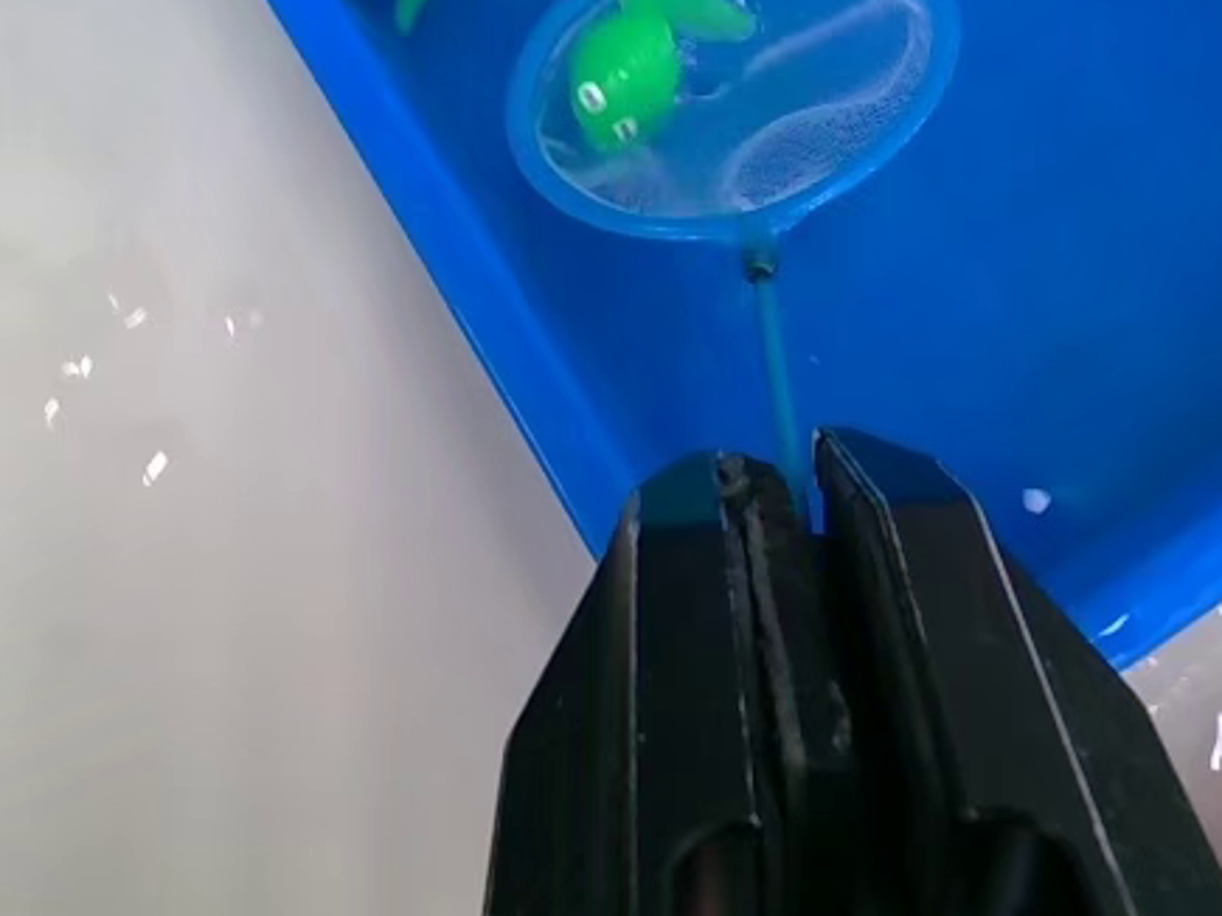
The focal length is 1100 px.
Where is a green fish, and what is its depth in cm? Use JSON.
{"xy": [625, 60], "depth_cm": 17.7}
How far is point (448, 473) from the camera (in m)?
0.231
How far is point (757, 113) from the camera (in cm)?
17.9
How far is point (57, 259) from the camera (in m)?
0.259
